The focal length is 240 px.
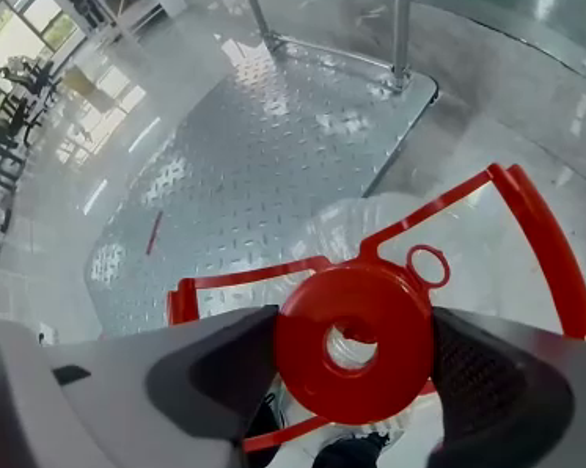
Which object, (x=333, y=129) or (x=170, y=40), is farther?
(x=170, y=40)

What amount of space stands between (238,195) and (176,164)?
0.259m

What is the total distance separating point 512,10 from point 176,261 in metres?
1.093

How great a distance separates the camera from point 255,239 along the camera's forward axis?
0.508 meters

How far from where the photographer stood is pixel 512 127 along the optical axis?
1.520 feet

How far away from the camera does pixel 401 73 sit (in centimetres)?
41.2

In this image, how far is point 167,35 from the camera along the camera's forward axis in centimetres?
156.4

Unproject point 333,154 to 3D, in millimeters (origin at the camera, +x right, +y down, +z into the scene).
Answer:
(84, -171, 489)

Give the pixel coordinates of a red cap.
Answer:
(351, 341)

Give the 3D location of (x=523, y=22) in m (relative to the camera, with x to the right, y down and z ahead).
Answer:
(0.547, -0.526, 0.262)

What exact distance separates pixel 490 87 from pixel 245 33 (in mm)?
1323

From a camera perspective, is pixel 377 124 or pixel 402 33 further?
pixel 377 124

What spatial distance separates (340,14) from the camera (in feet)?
2.144

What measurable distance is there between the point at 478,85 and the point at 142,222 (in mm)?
1041

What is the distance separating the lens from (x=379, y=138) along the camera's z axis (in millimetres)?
458

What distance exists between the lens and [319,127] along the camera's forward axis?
0.518 metres

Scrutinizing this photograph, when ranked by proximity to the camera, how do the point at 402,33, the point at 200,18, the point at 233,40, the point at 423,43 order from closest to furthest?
the point at 402,33
the point at 423,43
the point at 233,40
the point at 200,18

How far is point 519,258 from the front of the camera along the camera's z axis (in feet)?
1.382
